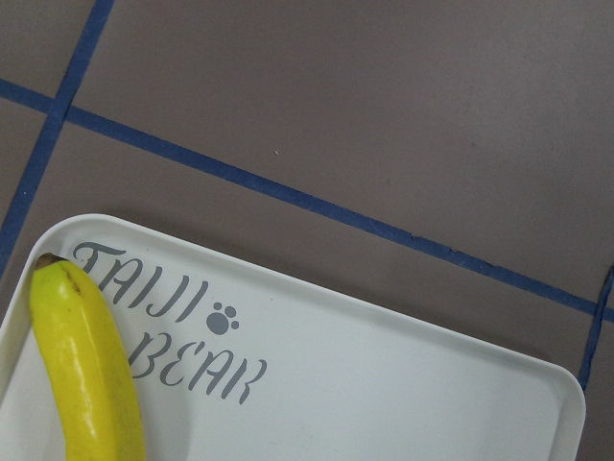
The spot at (246, 179) is how far from the camera in centimetres? Answer: Approximately 28.3 cm.
The spot at (167, 327) is how far from the camera in centimetres? Answer: Approximately 26.7 cm.
The spot at (76, 135) is how far from the camera in centimetres? Answer: Approximately 26.1 cm.
The spot at (528, 413) is how far from the camera in centimetres? Answer: Approximately 32.1 cm.
The spot at (414, 66) is how far from the camera in centimetres? Answer: Approximately 31.3 cm.
The spot at (333, 35) is how far from the camera in centimetres? Answer: Approximately 30.0 cm.
Camera-to-spot at (288, 377) range in centimetres? Answer: Approximately 28.2 cm.
